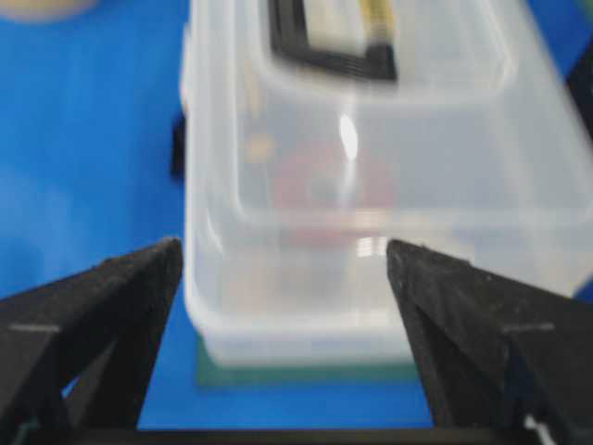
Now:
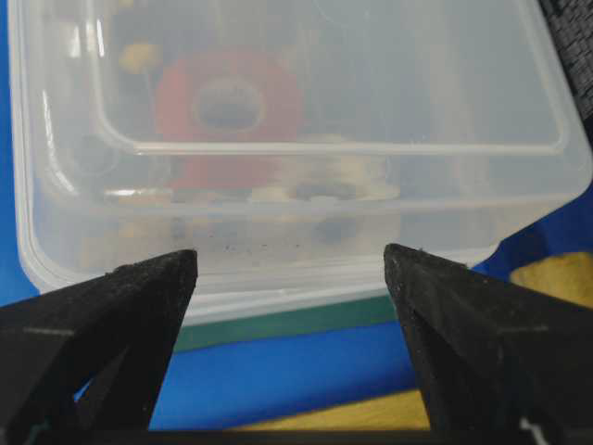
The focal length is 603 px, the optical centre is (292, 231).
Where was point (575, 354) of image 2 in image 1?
on the gripper
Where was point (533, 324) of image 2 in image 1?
on the gripper
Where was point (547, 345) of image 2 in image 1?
on the gripper
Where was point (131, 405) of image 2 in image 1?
on the gripper
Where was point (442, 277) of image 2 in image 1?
on the gripper
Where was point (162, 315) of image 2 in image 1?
on the gripper
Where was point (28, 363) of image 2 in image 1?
on the gripper
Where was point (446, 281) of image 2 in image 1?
on the gripper
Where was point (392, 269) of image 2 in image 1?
on the gripper
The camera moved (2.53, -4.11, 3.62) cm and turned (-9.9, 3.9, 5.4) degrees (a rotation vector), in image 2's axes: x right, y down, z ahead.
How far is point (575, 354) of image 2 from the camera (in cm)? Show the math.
Same point in image 1: it moves with the camera, so can't triangulate
Depth ≈ 8.0 cm
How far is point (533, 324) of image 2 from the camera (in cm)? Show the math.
Same point in image 1: it moves with the camera, so can't triangulate
Depth ≈ 8.9 cm
